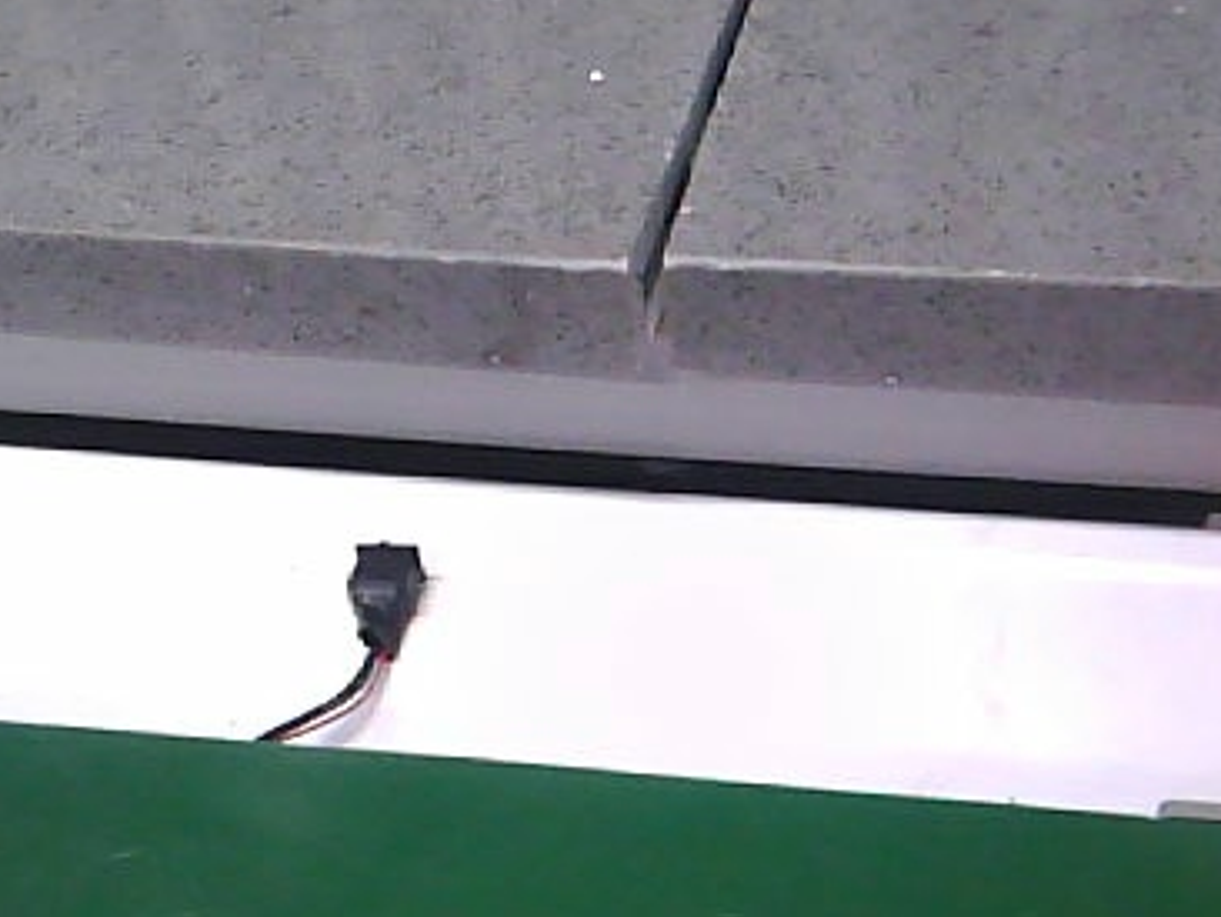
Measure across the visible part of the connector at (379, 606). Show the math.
Physical span: about 3.4 cm
Opposite edges: (368, 646), (398, 544)
Span in the image = sqrt((398 - 368)^2 + (646 - 544)^2) = 106 px
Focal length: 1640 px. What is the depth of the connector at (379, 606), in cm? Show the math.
Depth = focal length * physical span / span in the image = 1640 * 3.4 / 106 = 52.6 cm
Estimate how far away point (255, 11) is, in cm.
59.5
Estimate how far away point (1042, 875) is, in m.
0.352
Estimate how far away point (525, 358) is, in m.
0.506
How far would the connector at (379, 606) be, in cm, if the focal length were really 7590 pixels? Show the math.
Depth = focal length * physical span / span in the image = 7590 * 3.4 / 106 = 243.5 cm
